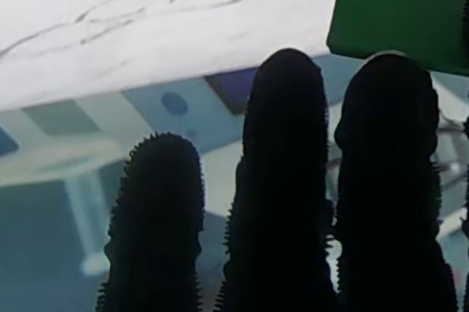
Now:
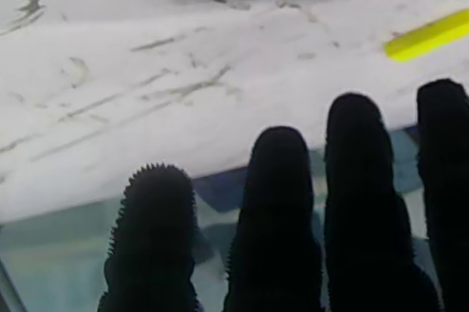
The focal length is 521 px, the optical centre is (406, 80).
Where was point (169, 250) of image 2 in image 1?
on the gripper
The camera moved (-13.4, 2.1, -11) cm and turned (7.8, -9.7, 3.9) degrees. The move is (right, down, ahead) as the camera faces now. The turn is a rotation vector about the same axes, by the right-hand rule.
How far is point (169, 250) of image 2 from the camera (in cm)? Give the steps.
In image 1: it moves with the camera, so can't triangulate
Depth by eye: about 12.0 cm
